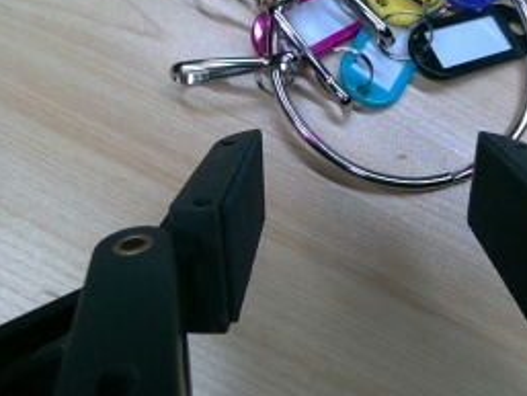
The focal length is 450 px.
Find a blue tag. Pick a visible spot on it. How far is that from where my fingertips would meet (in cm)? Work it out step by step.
Where the fingertips would meet: pixel (366, 175), depth ≈ 11.2 cm
Blue tag: pixel (378, 93), depth ≈ 13.7 cm
Ahead = object depth - fingertip depth = 13.7 - 11.2 = 2.5 cm
Right of the fingertips ≈ 0.6 cm
Down from the fingertips ≈ -2.4 cm
Total distance = √(ahead² + right² + down²) = √(2.5² + 0.6² + (-2.4)²) = 3.5 cm
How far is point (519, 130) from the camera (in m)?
0.138
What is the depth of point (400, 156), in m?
0.136
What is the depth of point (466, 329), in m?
0.122
